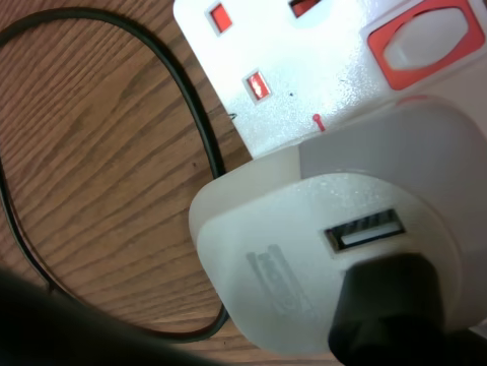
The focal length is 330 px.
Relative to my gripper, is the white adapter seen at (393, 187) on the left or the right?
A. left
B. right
B. right
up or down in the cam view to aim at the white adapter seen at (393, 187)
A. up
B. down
A. up
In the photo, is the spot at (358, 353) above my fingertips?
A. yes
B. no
B. no
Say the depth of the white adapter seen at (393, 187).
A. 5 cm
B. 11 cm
A. 5 cm
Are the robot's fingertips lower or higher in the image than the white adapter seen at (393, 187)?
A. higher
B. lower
B. lower
